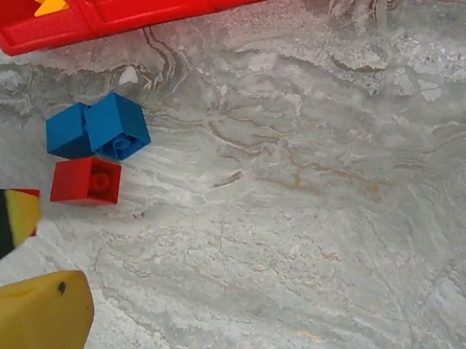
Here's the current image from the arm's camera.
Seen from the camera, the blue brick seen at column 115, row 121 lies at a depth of 30.7 cm.
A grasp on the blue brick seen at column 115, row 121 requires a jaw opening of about 4.2 cm.
